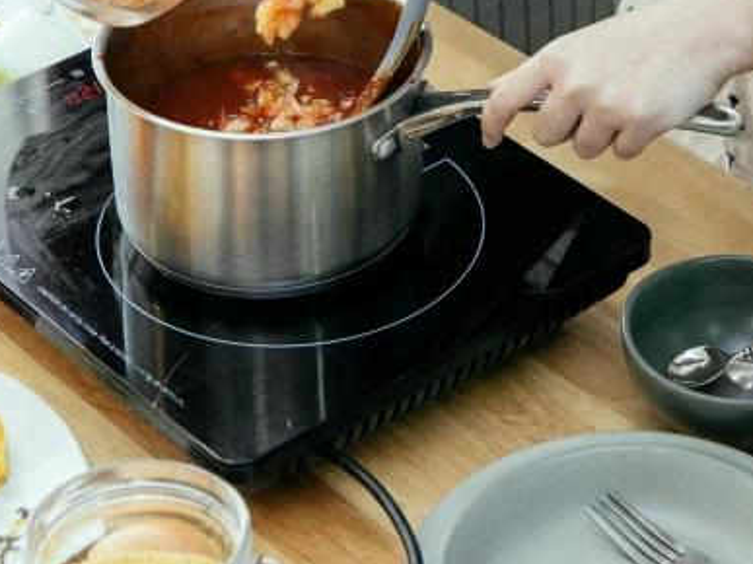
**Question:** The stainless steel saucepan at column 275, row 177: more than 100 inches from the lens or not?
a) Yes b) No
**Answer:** b)

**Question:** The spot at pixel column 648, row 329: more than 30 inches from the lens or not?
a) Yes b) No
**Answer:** a)

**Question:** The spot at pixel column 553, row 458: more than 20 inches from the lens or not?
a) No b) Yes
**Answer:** b)

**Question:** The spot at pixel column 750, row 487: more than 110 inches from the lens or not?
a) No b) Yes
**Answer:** a)

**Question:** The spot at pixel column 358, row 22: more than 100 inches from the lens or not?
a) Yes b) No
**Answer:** b)

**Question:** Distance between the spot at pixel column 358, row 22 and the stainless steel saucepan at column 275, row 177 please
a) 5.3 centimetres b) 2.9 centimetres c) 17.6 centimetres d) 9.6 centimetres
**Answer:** c)

